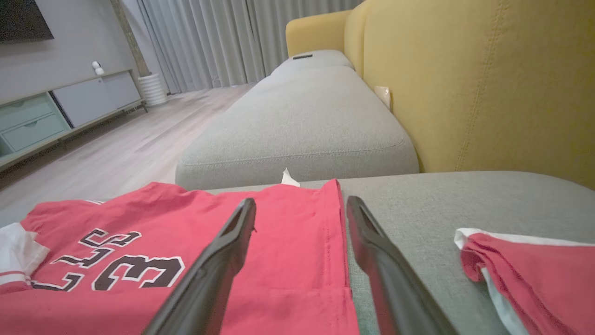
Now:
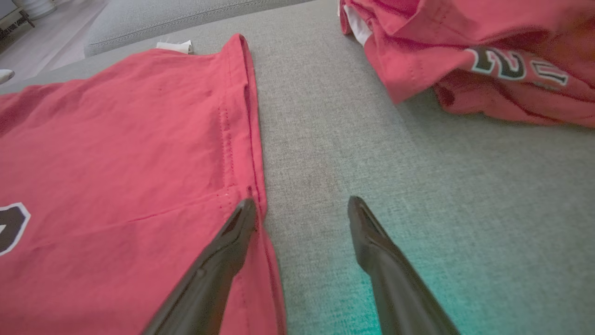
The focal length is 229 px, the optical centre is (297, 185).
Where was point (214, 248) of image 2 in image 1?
on the gripper
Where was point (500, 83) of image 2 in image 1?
out of view
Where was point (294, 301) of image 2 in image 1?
out of view
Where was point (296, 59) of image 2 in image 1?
hidden
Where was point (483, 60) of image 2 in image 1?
out of view
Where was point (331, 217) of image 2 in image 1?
out of view
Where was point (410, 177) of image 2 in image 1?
out of view
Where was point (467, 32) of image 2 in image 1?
out of view
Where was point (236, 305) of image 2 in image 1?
out of view
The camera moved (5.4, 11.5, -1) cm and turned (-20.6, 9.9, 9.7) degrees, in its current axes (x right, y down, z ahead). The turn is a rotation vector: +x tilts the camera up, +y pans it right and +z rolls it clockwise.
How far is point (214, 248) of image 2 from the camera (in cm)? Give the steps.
In image 1: it moves with the camera, so can't triangulate
Estimated depth ≈ 7.8 cm
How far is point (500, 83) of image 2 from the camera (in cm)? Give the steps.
In image 1: out of view, so can't triangulate
Estimated depth ≈ 11.6 cm
